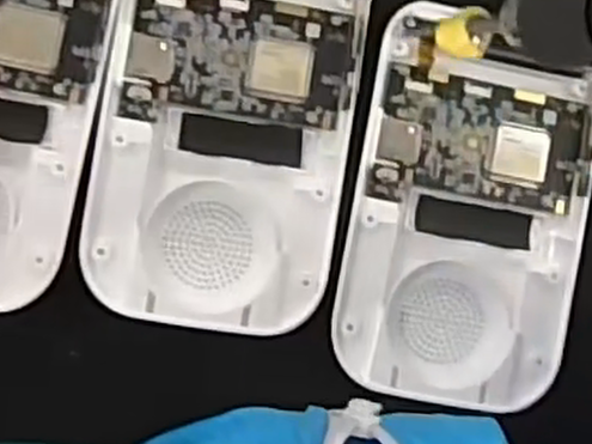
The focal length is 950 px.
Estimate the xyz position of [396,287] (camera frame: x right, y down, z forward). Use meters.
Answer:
(0.041, 0.027, 0.385)

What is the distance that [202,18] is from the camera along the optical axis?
381 mm

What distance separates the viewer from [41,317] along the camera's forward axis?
0.399 meters

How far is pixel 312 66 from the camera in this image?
0.385 metres

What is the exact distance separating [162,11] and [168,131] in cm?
4.7

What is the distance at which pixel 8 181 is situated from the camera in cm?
37.0

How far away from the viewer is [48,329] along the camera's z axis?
1.317 ft

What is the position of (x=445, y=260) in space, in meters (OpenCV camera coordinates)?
(0.062, 0.016, 0.393)

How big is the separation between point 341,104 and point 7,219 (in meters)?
0.137

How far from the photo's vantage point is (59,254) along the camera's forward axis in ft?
1.206

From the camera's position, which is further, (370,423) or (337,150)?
(337,150)

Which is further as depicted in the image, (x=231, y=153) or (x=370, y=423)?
(x=231, y=153)

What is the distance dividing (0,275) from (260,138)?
0.113 m

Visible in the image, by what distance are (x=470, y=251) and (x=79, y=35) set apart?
180mm

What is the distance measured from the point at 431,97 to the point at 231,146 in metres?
0.084

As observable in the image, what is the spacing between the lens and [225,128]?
0.383 meters

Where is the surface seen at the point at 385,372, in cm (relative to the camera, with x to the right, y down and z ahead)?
(3.6, 6.0, 37.7)

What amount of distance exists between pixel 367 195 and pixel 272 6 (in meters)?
0.085

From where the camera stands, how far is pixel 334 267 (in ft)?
1.236

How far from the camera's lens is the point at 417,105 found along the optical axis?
15.29 inches
